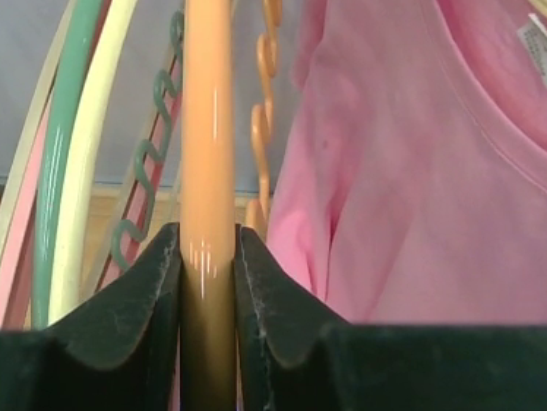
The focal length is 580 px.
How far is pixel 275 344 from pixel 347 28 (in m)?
0.36

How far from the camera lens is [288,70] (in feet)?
1.89

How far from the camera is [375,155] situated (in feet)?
1.39

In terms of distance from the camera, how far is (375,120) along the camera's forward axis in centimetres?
41.4

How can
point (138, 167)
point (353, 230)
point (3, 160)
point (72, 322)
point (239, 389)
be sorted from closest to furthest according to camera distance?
point (72, 322) < point (239, 389) < point (138, 167) < point (353, 230) < point (3, 160)

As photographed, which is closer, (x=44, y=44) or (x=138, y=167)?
(x=138, y=167)

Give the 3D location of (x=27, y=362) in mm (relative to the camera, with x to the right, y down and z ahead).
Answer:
(-15, 9, 34)

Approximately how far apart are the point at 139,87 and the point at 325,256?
28.3 cm

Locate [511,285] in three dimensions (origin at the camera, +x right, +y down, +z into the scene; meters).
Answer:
(0.123, 0.041, 0.315)

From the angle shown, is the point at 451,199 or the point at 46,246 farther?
the point at 451,199

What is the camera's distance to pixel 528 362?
0.118 ft

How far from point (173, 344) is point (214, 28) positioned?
77 millimetres

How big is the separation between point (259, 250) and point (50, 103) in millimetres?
137

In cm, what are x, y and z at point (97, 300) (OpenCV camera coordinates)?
(-2.9, 1.5, 9.2)

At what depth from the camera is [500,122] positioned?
10.99 inches

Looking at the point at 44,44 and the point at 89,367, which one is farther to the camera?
the point at 44,44

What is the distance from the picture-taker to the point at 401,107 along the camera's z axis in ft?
1.20

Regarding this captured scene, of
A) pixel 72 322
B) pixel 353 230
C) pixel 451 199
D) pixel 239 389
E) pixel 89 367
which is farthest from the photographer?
pixel 353 230

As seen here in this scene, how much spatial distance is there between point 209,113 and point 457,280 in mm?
266

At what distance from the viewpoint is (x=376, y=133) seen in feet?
1.36

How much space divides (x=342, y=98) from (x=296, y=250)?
0.17m

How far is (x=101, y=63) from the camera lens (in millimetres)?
211

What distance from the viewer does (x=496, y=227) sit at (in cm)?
30.7
